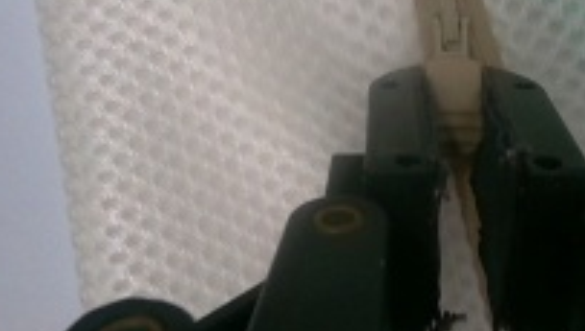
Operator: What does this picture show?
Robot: A dark gripper's jaws are closed around a beige zip pull on a strip of the same colour, against a white, textured mesh-like material with a plain pale area at the left.
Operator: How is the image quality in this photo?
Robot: The photo is soft and slightly blurry, with rather dim lighting on the gripper.
Operator: What's the camera's distance to the slider at 448,33 (inches)? Tell me briefly.
Robot: The slider at 448,33 sits about 4.0 inches away.
